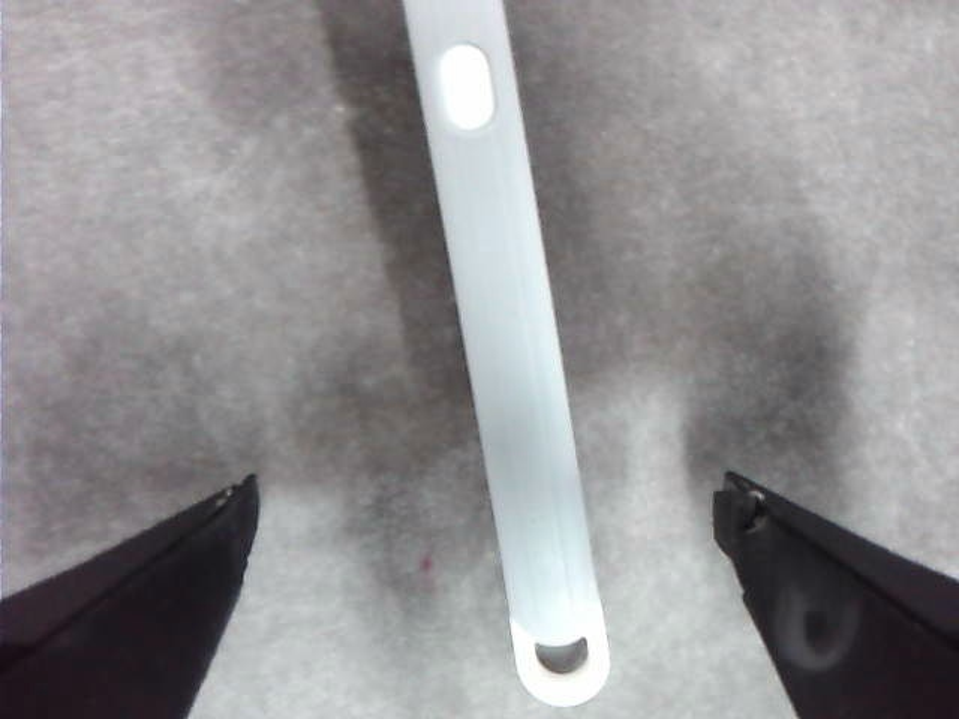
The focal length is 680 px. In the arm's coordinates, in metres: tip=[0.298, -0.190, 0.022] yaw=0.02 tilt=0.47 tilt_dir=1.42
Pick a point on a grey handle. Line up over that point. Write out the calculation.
Grey handle: pixel (502, 376)
Where the gripper would land: (490, 497)
Offset right in the image ≈ 0.001 m
Offset up in the image ≈ 0.023 m
Image right, in the arm's axes = (cos(yaw), sin(yaw)) = (cos(0.02), sin(0.02)) = (1.000, 0.020)
Image up, in the arm's axes = (-sin(yaw), cos(yaw)) = (-0.020, 1.000)
Move = offset right × image right + offset up × image up = 0.001 × (1.000, 0.020) + 0.023 × (-0.020, 1.000) = (0.001, 0.023) m
Target = tip + move = (0.298, -0.190) + (0.001, 0.023) = (0.299, -0.167) m
Length of the move = √(0.001² + 0.023²) = 0.023 m
Lined up before the move (within 0.02 m)? 0.023 ≥ 0.02, so no
